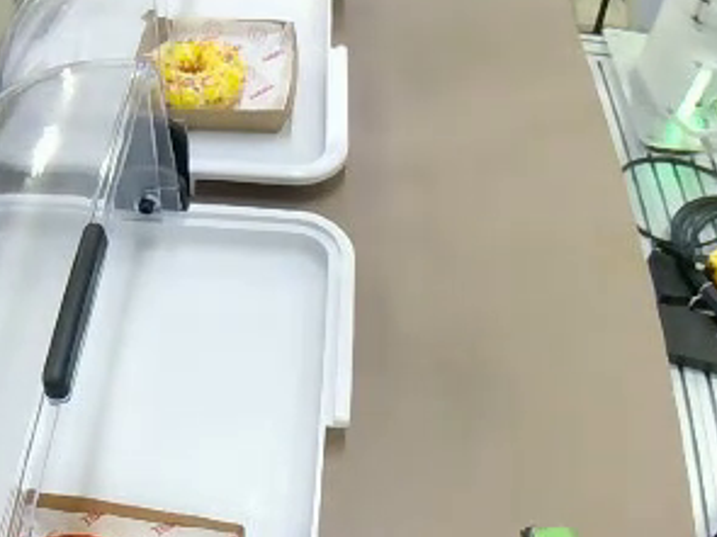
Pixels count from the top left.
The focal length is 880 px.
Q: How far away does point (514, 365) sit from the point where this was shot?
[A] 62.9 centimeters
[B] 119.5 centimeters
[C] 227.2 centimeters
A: A
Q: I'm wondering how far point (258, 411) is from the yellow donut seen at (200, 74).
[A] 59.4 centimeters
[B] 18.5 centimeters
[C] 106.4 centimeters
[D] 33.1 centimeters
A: D
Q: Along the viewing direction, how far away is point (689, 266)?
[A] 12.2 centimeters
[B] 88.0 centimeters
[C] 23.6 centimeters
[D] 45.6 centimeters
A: B
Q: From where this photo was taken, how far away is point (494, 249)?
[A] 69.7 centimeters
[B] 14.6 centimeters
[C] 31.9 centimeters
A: A
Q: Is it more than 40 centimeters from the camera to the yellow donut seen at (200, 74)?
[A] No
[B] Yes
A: B
